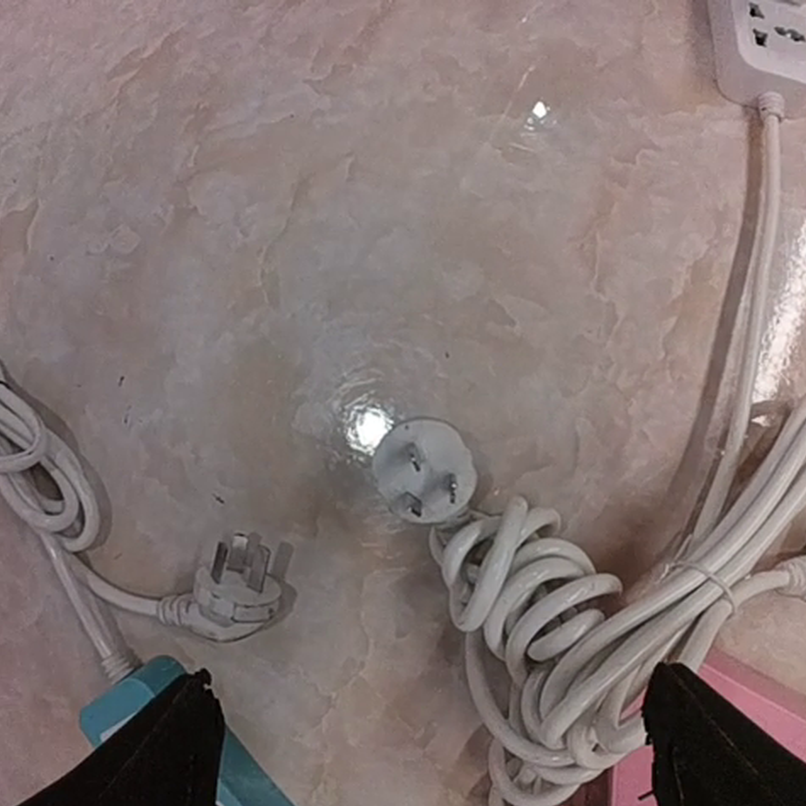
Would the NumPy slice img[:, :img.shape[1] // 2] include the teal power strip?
yes
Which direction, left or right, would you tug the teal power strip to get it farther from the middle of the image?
left
